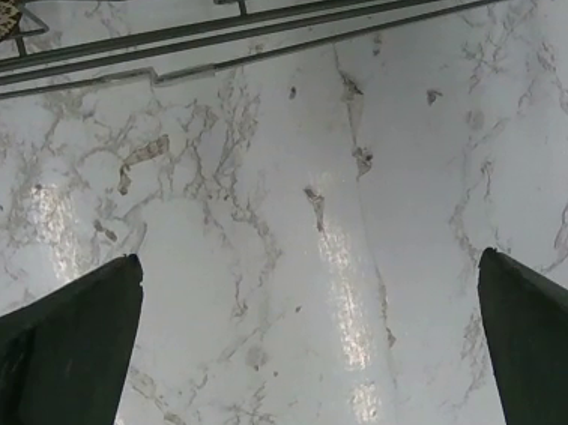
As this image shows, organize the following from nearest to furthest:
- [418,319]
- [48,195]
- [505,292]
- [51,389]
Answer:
[51,389], [505,292], [48,195], [418,319]

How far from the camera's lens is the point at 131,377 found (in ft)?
1.12

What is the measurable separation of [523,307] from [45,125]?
0.27 m

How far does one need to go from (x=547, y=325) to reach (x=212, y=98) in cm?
25.3

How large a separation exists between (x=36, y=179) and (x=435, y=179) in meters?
0.23

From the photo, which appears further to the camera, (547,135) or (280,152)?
(547,135)

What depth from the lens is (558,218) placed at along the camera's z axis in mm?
373

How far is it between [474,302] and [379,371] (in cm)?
7.4

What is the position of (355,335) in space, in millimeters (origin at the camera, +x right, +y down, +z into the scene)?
(44, 75, 361)

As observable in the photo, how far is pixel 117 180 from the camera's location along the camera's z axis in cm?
32.4

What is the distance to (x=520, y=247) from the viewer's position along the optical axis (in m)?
0.37

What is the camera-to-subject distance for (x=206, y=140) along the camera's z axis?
12.96 inches

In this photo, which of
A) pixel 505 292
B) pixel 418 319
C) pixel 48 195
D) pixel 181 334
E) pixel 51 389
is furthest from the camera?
pixel 418 319

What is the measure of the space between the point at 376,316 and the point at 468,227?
3.13 inches

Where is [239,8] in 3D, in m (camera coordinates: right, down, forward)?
(-0.024, -0.112, 0.322)

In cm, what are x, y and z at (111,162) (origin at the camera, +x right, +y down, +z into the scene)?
(-9.2, -2.7, 32.3)

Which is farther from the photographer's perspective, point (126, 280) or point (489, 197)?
point (489, 197)

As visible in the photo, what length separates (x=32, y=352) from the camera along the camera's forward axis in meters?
0.09

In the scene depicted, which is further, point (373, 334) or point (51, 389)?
point (373, 334)

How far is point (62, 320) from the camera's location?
10.6 centimetres

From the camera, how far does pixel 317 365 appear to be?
0.36 metres

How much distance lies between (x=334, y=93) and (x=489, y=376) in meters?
0.21

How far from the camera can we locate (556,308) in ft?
0.33
